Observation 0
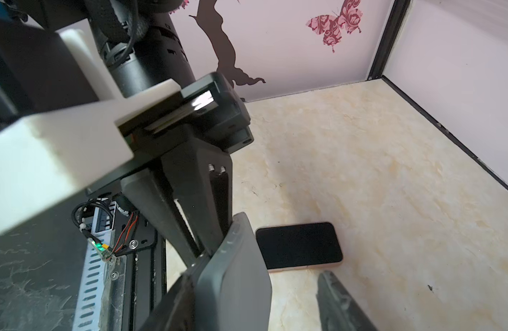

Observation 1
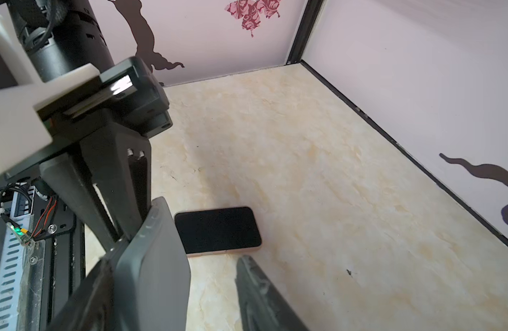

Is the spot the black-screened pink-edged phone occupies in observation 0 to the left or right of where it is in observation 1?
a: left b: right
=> b
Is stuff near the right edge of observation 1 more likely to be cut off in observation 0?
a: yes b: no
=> a
